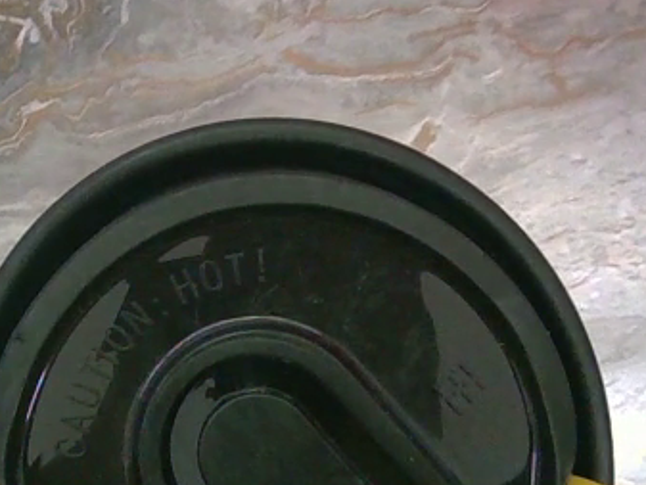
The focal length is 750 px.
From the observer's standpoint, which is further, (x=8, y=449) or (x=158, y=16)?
(x=158, y=16)

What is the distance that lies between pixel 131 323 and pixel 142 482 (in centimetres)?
1.8

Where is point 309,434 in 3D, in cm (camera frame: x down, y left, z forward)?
(2.1, 0.2, 8.4)

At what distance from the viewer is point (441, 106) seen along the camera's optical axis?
23.8 centimetres

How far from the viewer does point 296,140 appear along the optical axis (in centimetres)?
9.9

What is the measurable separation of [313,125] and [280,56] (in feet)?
0.456

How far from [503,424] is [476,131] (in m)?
0.161

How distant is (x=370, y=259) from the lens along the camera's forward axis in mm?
91

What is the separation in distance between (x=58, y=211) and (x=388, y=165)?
4.3 cm

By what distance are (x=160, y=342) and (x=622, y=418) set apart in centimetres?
19.5

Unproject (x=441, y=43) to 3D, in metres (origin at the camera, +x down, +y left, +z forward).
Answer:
(-0.062, -0.037, 0.240)

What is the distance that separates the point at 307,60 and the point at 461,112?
0.050 meters

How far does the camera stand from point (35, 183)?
8.65 inches

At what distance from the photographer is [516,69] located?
24.2cm

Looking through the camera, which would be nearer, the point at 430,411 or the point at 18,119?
the point at 430,411

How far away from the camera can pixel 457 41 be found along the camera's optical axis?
24.0 cm

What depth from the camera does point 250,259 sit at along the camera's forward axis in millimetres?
88

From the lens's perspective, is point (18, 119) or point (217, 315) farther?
point (18, 119)

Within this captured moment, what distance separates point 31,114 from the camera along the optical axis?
22.1 cm

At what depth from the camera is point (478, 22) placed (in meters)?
0.242

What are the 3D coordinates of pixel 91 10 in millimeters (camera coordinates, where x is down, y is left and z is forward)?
(-71, 71, 225)
